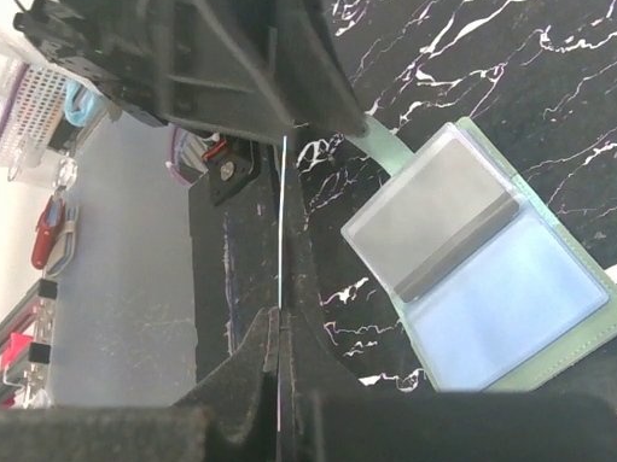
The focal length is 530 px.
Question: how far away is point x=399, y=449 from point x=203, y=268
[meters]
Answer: About 0.486 meters

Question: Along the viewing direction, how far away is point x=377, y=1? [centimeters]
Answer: About 43.8 centimeters

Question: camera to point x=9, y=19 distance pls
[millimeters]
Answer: About 387 millimeters

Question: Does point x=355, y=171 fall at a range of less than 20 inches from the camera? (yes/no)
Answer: Yes

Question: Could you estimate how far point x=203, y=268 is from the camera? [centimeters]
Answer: About 50.5 centimeters

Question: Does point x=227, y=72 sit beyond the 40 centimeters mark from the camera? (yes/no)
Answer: No

